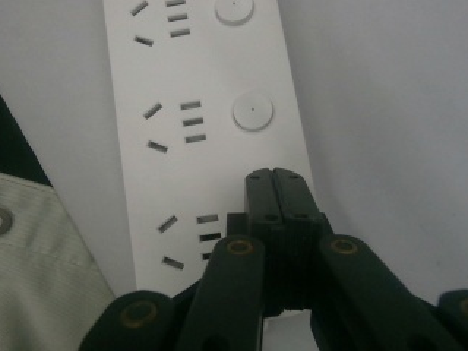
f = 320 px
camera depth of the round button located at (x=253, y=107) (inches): 4.5
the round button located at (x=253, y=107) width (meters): 0.014
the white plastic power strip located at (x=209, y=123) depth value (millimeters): 116
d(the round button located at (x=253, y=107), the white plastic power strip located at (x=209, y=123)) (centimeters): 1.7
